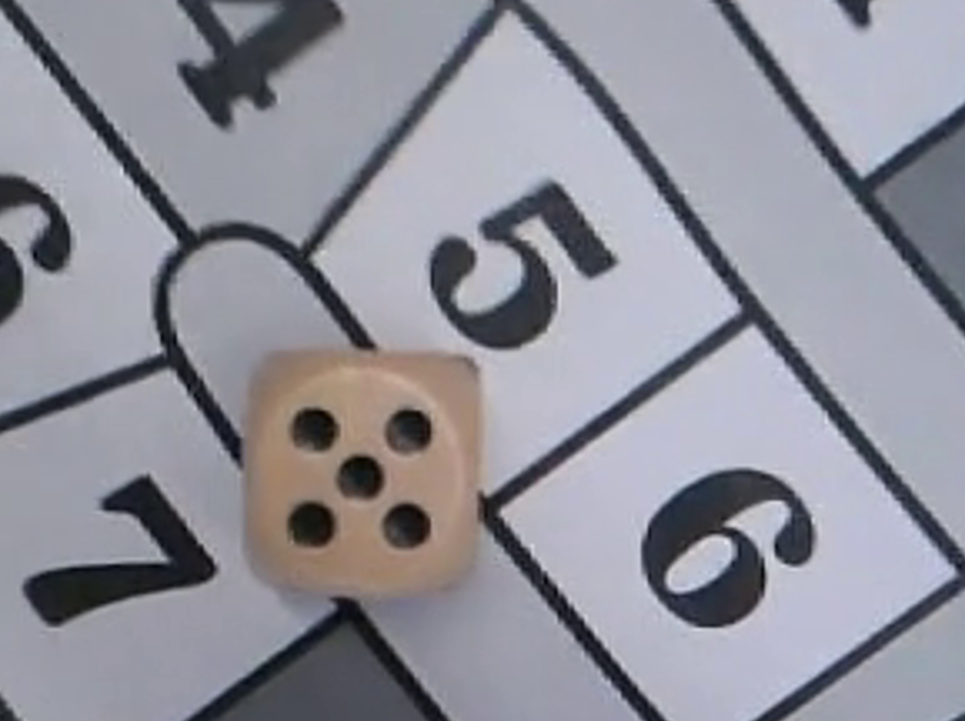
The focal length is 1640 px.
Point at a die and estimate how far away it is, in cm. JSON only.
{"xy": [358, 438], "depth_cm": 19.5}
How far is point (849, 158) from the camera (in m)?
0.222
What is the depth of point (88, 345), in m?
0.225
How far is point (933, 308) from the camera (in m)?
0.223
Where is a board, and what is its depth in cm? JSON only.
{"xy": [929, 201], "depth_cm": 22.2}
